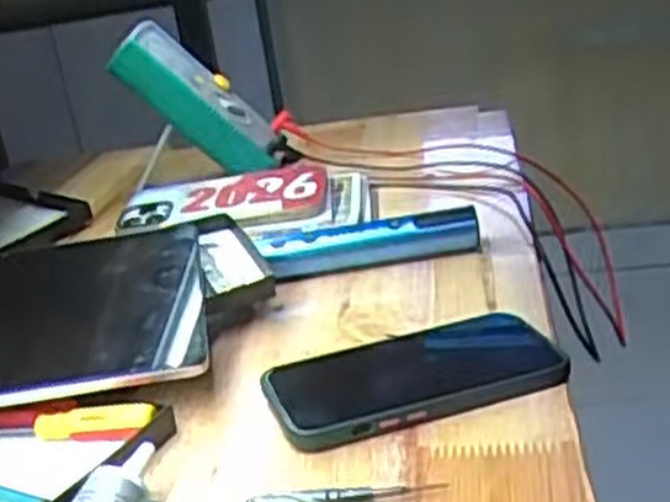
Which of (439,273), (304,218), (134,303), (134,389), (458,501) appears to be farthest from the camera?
(304,218)

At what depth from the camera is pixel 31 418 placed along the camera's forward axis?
488 mm

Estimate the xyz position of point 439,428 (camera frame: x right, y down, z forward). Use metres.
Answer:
(0.049, 0.084, 0.453)

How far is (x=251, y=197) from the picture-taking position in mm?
736

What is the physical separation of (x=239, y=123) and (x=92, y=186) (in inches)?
9.15

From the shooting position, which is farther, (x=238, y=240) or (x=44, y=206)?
(x=44, y=206)

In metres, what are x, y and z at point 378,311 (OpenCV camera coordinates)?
(0.026, 0.036, 0.574)

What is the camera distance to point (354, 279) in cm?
64.0

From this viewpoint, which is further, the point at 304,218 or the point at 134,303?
the point at 304,218

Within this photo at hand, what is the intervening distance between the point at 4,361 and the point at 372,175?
33.6 centimetres

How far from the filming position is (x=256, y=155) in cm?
83.8

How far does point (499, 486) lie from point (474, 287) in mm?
215

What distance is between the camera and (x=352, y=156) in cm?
90.5

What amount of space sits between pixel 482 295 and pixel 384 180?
23.8 centimetres

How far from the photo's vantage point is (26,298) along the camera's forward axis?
63.8 centimetres

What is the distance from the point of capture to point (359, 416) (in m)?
0.450

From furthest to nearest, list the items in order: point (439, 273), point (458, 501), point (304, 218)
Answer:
point (304, 218) → point (439, 273) → point (458, 501)

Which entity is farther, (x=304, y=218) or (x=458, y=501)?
(x=304, y=218)

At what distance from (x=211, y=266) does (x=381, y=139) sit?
1.188ft

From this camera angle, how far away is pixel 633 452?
156.7 cm

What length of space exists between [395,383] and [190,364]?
0.106m

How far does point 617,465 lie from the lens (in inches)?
61.53

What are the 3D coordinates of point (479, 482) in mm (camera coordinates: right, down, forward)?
(62, 100, 413)
